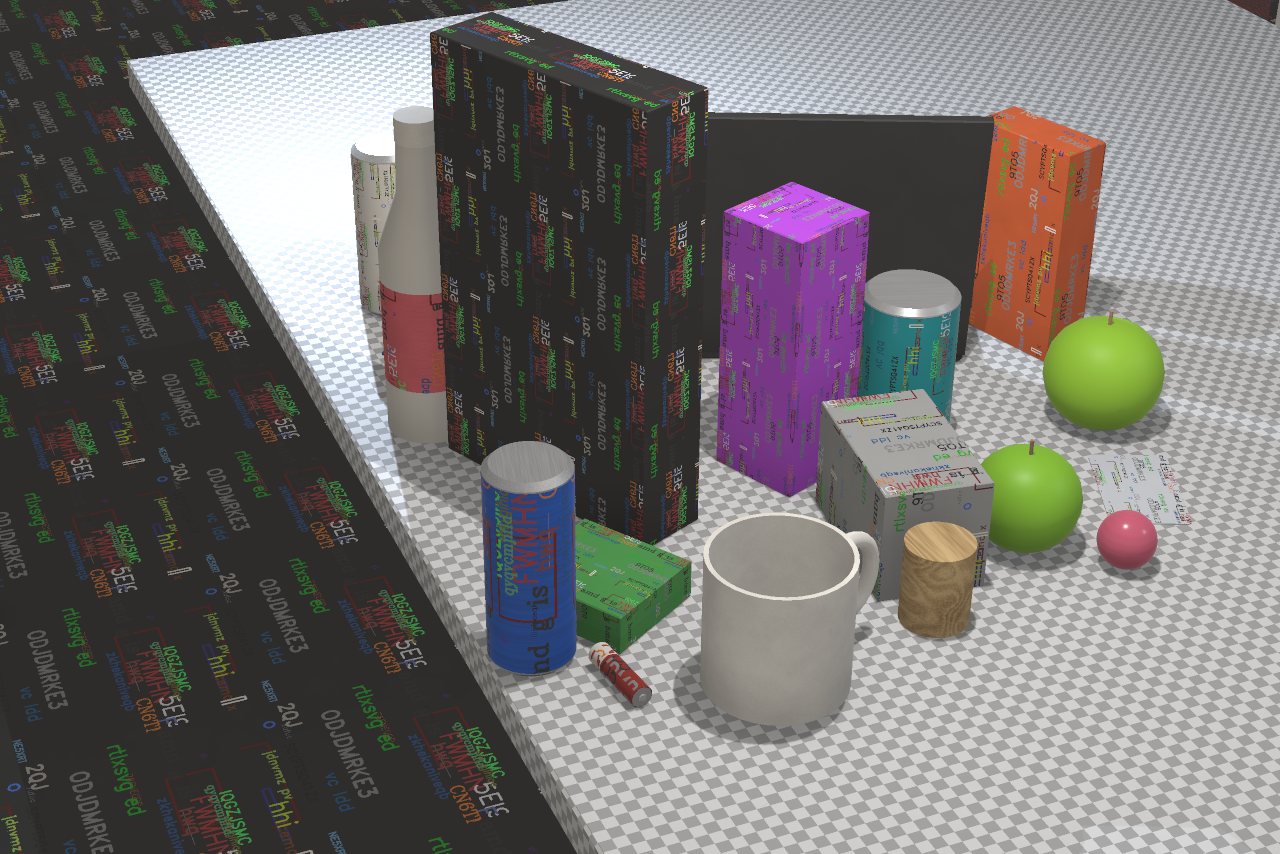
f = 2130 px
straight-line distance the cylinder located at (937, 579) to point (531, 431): 1 foot
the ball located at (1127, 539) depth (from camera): 4 feet
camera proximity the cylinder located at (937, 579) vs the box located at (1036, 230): the cylinder
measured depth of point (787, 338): 4 feet
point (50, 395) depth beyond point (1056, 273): 5 feet
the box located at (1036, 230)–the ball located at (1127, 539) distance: 1 foot
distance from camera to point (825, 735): 4 feet
